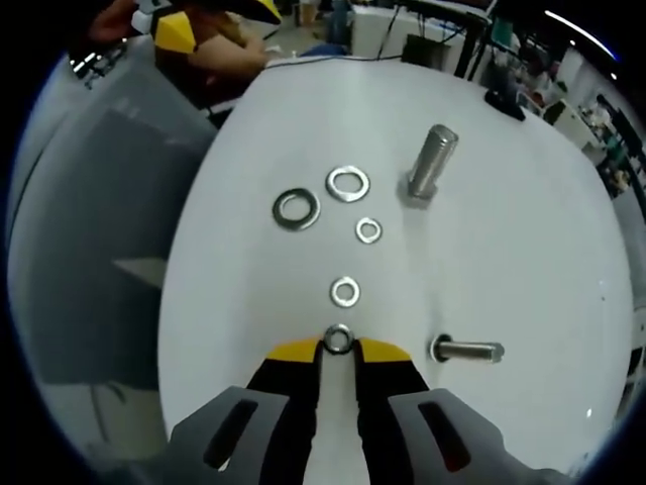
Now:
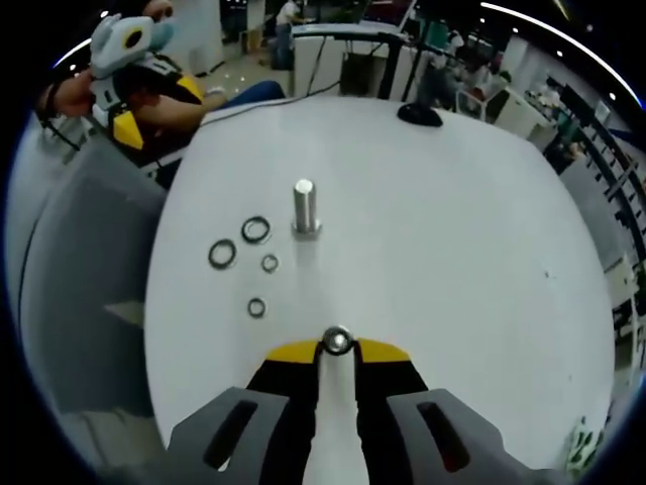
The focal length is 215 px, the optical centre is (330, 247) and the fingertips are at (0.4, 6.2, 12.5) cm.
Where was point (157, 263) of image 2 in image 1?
[193, 211]
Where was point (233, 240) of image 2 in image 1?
[312, 193]
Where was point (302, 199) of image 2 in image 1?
[434, 151]
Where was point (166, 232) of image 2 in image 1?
[210, 173]
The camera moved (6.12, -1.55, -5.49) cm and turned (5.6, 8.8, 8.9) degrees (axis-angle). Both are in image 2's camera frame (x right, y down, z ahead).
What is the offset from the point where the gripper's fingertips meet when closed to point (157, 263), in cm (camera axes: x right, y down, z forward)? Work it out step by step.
Match in image 1: (193, 211)
Lens distortion: too large to triangulate
Depth ≈ 20.0 cm
Right of the camera ≈ -21.1 cm
Down from the camera ≈ 1.9 cm
From the fingertips = (right, down, depth) - fingertips = (-21.1, 1.9, 20.0) - (0.4, 6.2, 12.5) = (-21.5, -4.3, 7.5) cm
Would closing now pinch that exact spot? no
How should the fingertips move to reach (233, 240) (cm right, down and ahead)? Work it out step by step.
Match in image 1: (312, 193)
Lens distortion: too large to triangulate
Depth ≈ 21.9 cm
Right of the camera ≈ -10.6 cm
Down from the camera ≈ -0.7 cm
From the fingertips = (right, down, depth) - fingertips = (-10.6, -0.7, 21.9) - (0.4, 6.2, 12.5) = (-11.0, -6.9, 9.4) cm
Would closing now pinch that exact spot? no
